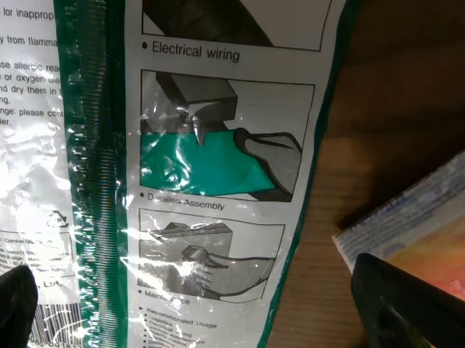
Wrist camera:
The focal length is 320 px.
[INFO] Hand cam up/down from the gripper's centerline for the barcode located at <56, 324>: Down.
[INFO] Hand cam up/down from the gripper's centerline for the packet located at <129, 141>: Up.
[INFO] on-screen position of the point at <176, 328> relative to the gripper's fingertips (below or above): Below.
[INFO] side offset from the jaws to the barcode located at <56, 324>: 6 cm left.
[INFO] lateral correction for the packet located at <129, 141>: 2 cm left.
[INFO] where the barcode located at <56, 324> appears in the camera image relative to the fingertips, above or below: Below.
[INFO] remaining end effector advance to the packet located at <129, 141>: 2 cm.
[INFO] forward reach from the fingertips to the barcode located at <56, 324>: 3 cm.
